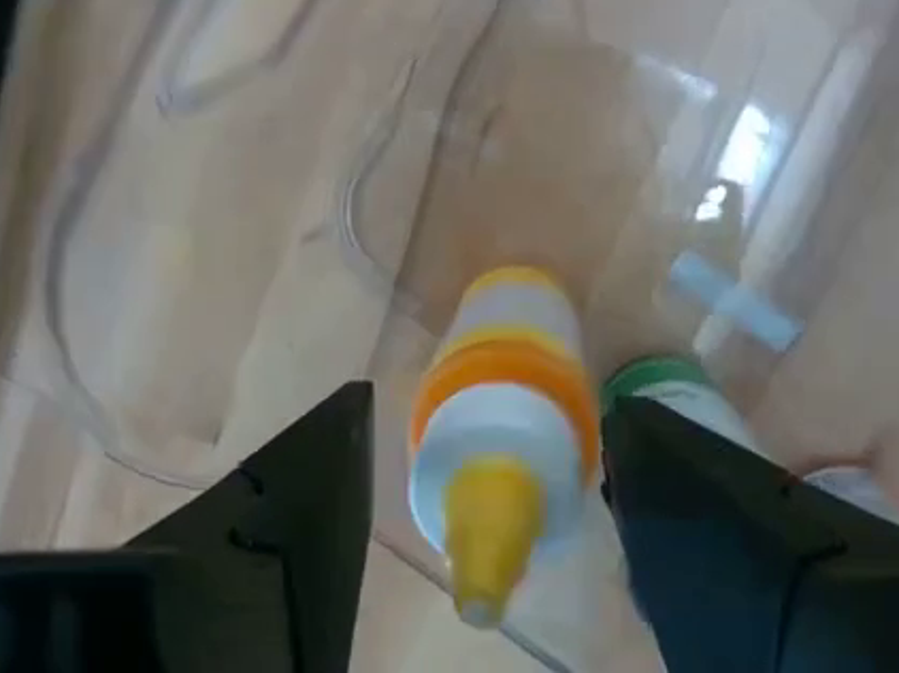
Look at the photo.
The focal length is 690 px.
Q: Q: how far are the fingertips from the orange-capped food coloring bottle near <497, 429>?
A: 0.3 centimetres
